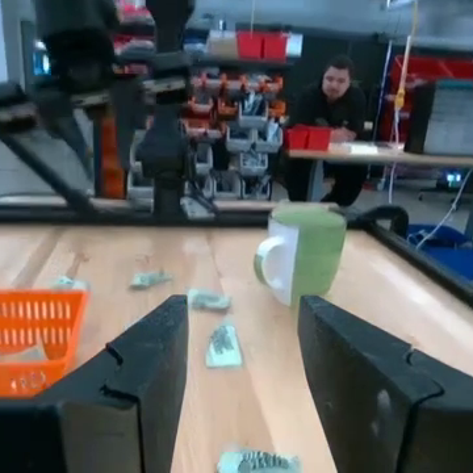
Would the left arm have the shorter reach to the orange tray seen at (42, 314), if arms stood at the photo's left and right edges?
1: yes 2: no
1

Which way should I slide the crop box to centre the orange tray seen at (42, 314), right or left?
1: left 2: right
1

